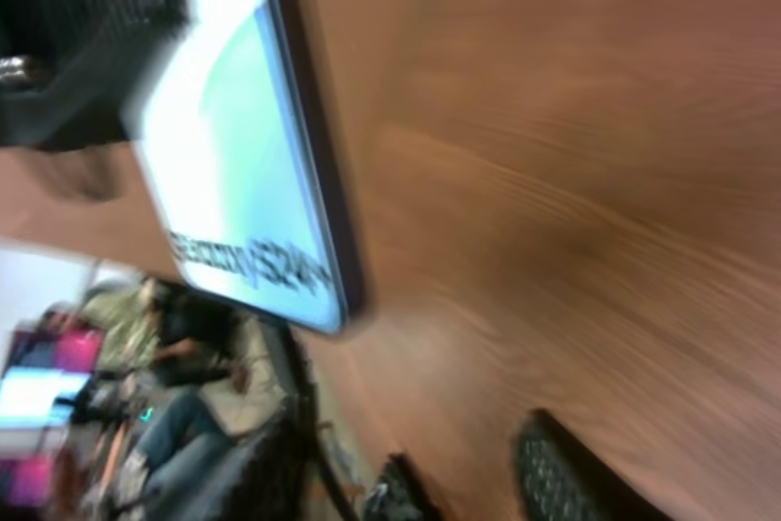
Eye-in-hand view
To line the gripper up with the phone at pixel column 232, row 143, it needs to move 1.6 in left.
Looking down the gripper's axis, the fingertips are behind the phone at pixel column 232, row 143 by 1.1 in.
To line up on the phone at pixel column 232, row 143, the camera view shows the gripper should go up.
